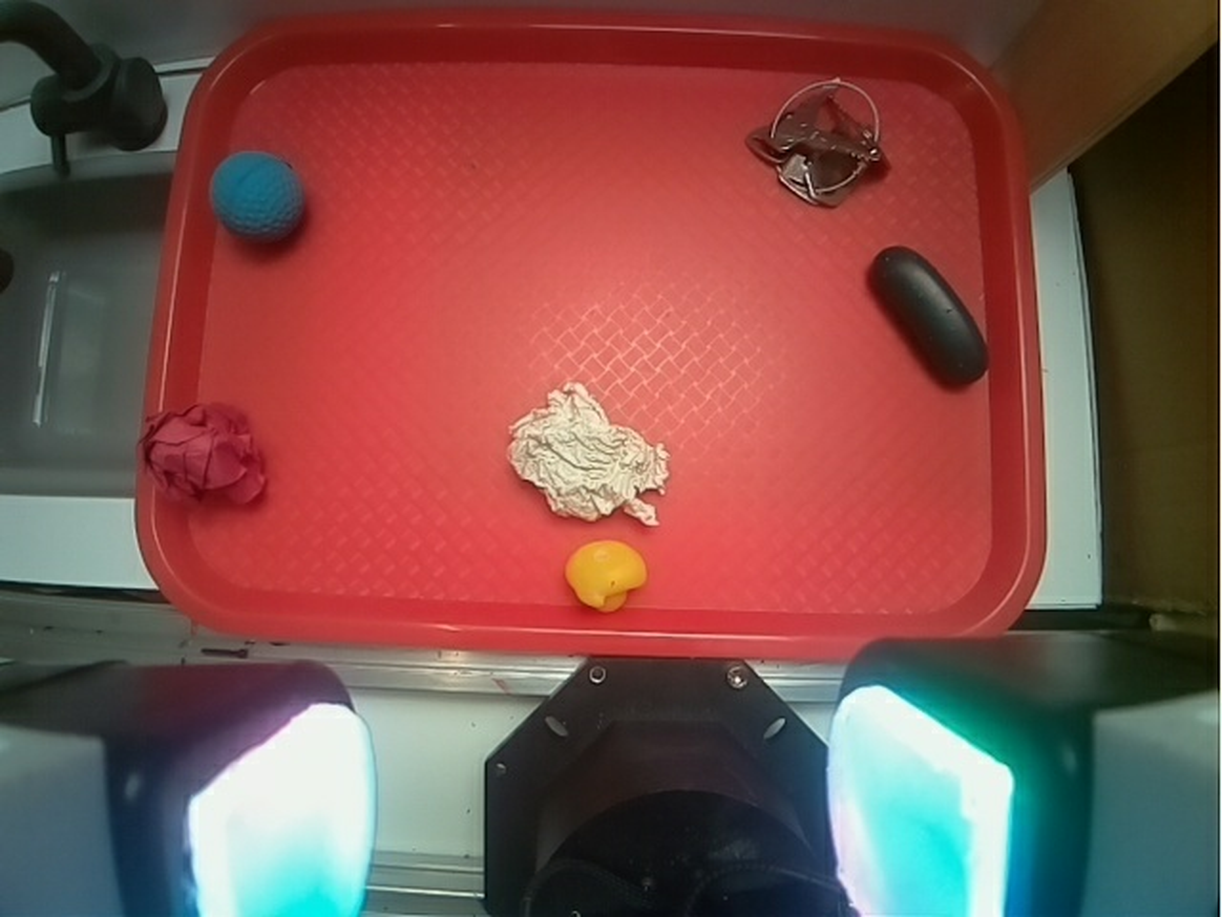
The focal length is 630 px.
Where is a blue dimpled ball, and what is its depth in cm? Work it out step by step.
Position in the image: (258, 193)
Edge pixels: (212, 196), (304, 196)
Size in the image = 304 - 212 = 92 px
Actual size ~ 4.1 cm
Depth = focal length * actual size / size in the image = 630 * 4.1 / 92 = 28.1 cm
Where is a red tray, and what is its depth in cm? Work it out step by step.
Position in the image: (575, 631)
Edge pixels: (158, 316), (1037, 353)
Size in the image = sqrt((1037 - 158)**2 + (353 - 316)**2) = 880 px
Actual size ~ 41.6 cm
Depth = focal length * actual size / size in the image = 630 * 41.6 / 880 = 29.8 cm
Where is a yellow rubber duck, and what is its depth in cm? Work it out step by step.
Position in the image: (606, 574)
Edge pixels: (578, 599), (630, 546)
Size in the image = sqrt((630 - 578)**2 + (599 - 546)**2) = 74 px
Actual size ~ 3.1 cm
Depth = focal length * actual size / size in the image = 630 * 3.1 / 74 = 26.4 cm
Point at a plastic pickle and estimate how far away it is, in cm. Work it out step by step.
Position in the image: (927, 314)
Edge pixels: (884, 251), (977, 379)
Size in the image = sqrt((977 - 884)**2 + (379 - 251)**2) = 158 px
Actual size ~ 7.2 cm
Depth = focal length * actual size / size in the image = 630 * 7.2 / 158 = 28.7 cm
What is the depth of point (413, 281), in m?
0.302
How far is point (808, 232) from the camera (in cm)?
29.6
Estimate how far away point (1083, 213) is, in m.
0.294
